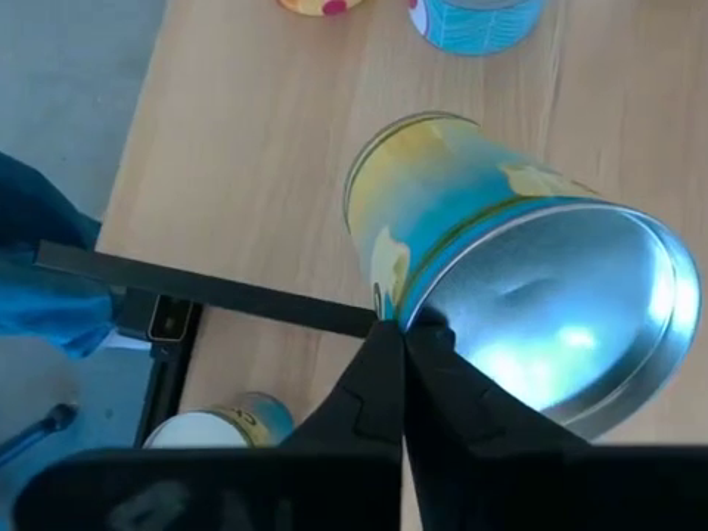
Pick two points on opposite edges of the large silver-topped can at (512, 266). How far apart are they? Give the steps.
Real span ≈ 10.9 cm
Edges: (350, 172), (679, 363)
Apparent span = √((679 − 350)² + (363 − 172)²) = 380 px
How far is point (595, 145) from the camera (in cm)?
35.2
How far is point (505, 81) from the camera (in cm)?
21.5
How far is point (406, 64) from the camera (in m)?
0.223
